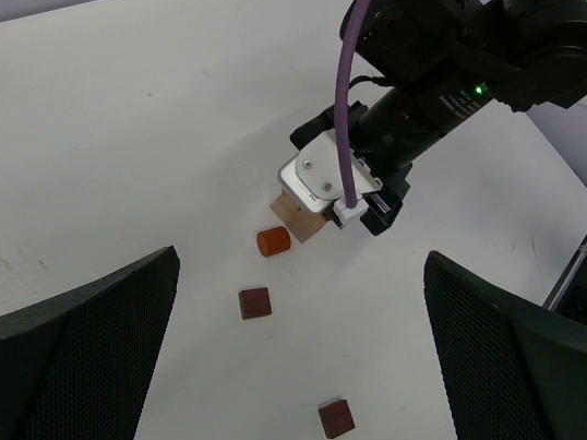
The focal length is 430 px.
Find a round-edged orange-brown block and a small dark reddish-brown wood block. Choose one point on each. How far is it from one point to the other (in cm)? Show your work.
Round-edged orange-brown block: at (274, 241), depth ≈ 47.6 cm
Small dark reddish-brown wood block: at (336, 418), depth ≈ 44.5 cm
Difference in the image plane ≈ 19.5 cm
Depth difference = 47.6 - 44.5 = 3.1 cm
Total distance = √(difference in the image plane² + depth difference²) = √(19.5² + 3.1²) = 19.7 cm
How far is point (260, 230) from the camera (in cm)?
50.4
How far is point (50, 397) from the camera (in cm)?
8.0
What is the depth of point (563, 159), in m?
0.865
